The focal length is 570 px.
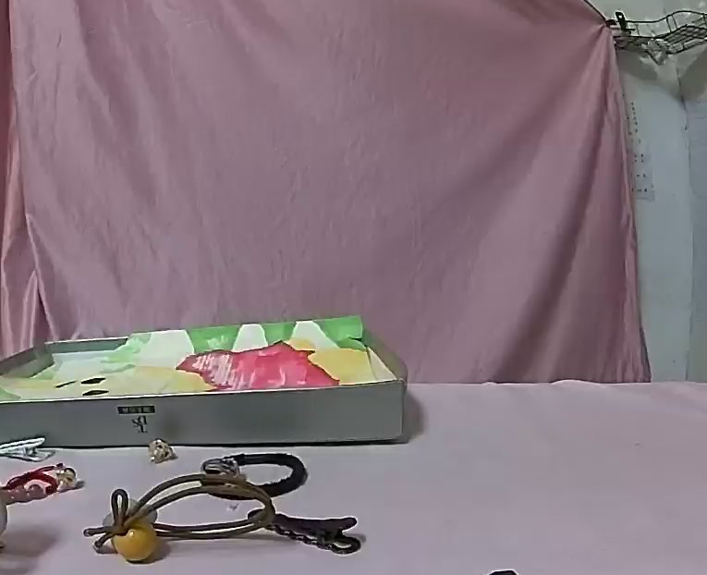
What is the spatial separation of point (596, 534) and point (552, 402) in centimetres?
20.6

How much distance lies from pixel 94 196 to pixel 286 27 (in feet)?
1.880

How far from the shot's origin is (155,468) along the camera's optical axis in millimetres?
294

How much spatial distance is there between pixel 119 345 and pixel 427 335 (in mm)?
754

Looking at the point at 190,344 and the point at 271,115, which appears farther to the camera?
the point at 271,115

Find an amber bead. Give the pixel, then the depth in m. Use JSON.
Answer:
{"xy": [135, 540], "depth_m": 0.196}

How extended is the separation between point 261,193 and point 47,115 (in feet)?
1.713

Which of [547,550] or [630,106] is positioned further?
[630,106]

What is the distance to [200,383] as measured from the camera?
1.579 ft

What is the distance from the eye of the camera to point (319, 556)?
0.688 ft

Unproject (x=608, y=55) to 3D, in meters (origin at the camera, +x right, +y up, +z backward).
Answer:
(0.629, 0.575, -1.193)

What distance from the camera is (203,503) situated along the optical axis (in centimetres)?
25.4

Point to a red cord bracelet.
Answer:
(29, 489)

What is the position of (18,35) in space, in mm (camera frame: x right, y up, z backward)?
(-739, 658, -1106)

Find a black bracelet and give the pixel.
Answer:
(269, 471)

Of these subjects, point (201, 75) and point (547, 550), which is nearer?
point (547, 550)

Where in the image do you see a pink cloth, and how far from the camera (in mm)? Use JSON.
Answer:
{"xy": [500, 531], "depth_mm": 231}

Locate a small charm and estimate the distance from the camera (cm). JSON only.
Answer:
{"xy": [160, 450], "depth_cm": 30.2}

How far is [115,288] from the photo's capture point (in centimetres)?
112.6

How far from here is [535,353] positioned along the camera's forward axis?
1202 mm

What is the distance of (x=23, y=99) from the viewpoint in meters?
1.108

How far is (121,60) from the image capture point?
116.6cm
